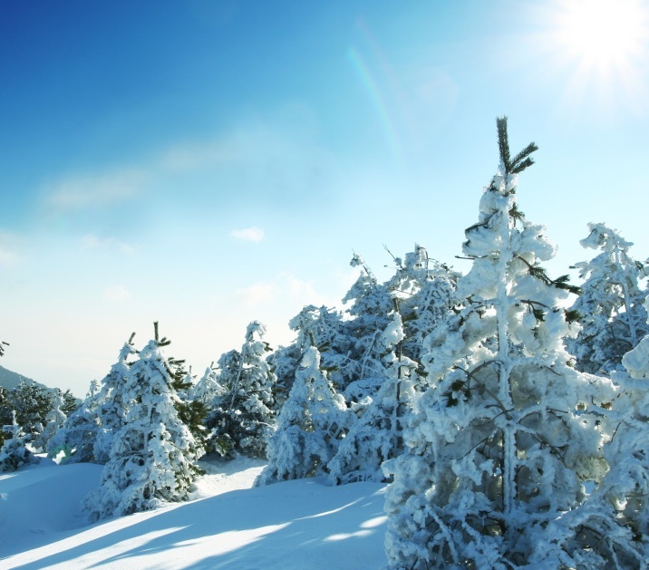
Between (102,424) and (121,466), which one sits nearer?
(121,466)

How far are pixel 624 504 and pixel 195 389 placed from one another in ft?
101

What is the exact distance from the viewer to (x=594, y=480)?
7572 millimetres

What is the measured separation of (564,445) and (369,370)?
2368 cm

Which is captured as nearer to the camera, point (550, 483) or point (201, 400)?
point (550, 483)

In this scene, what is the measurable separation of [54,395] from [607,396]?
55156 millimetres

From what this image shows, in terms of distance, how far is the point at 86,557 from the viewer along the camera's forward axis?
10854mm

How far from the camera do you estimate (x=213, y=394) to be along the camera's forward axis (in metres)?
33.6

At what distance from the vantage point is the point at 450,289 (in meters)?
30.3

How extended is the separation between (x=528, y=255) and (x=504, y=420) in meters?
2.45

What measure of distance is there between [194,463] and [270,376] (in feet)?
38.4

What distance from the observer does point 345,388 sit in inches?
1204

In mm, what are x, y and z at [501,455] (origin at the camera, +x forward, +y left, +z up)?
(7454, -2555, -2467)

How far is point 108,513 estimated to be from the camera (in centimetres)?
1738

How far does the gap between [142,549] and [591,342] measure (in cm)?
2096

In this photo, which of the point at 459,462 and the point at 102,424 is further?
the point at 102,424

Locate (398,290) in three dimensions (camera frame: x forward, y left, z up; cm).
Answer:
(3463, -509, -36)

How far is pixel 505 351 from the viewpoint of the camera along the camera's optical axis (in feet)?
24.3

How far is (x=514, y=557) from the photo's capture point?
6723mm

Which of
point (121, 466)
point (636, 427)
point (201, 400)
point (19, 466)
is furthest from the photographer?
point (201, 400)

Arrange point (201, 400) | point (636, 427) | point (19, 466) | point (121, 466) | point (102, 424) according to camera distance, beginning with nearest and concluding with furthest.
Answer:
1. point (636, 427)
2. point (121, 466)
3. point (19, 466)
4. point (102, 424)
5. point (201, 400)

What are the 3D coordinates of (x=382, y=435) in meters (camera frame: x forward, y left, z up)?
(17.93, -2.00, -5.33)

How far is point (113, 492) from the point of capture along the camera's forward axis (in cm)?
1726
